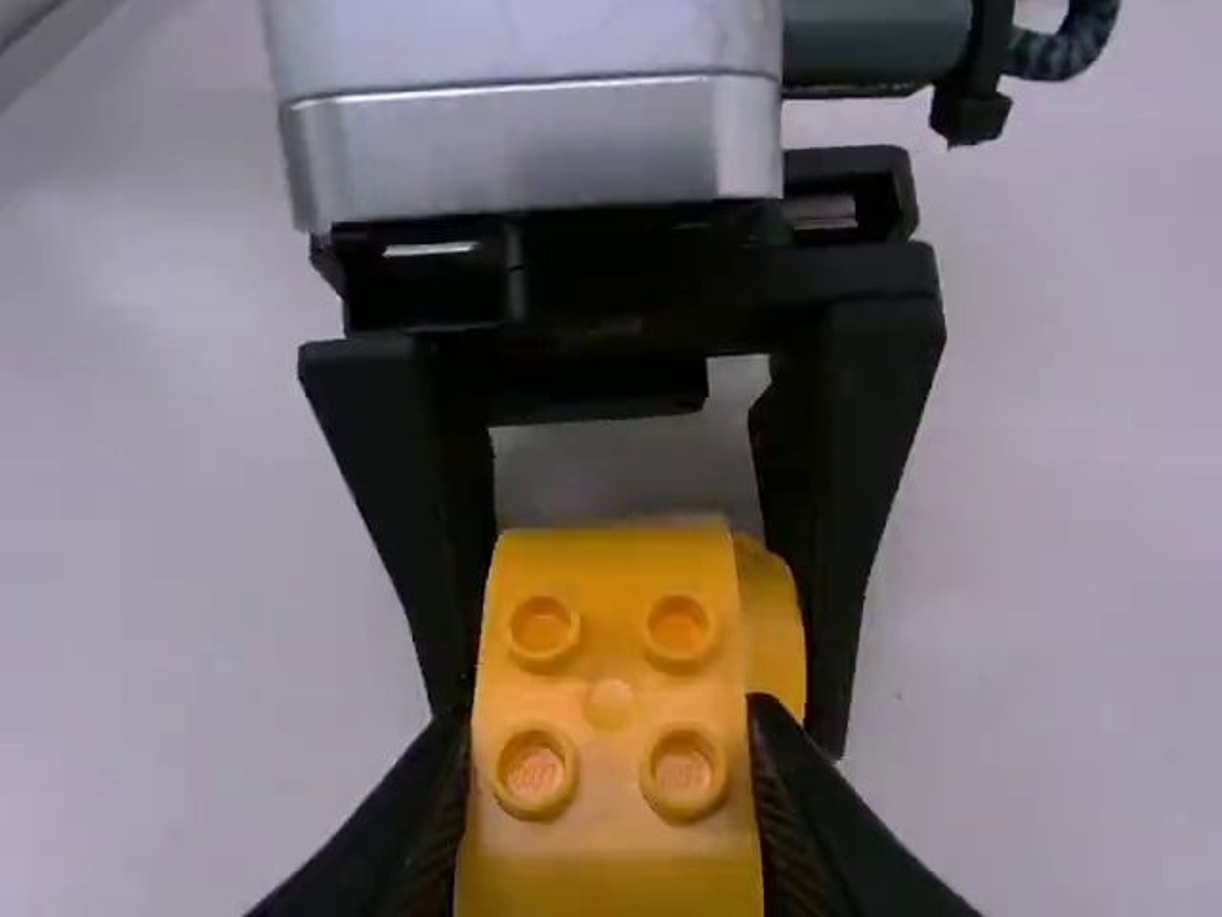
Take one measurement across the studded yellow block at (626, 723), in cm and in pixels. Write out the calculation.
Physical size ≈ 3.1 cm
Opposite edges: (473, 708), (745, 736)
Size in pixels = sqrt((745 - 473)^2 + (736 - 708)^2) = 273 px
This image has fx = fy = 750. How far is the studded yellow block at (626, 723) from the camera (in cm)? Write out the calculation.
Depth = focal length * physical size / size in pixels = 750 * 3.1 / 273 = 8.5 cm
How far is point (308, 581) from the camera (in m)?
0.16
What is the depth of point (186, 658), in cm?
15.3
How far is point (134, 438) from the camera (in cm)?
19.1
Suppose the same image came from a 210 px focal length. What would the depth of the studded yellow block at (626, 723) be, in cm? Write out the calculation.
Depth = focal length * physical size / size in pixels = 210 * 3.1 / 273 = 2.4 cm
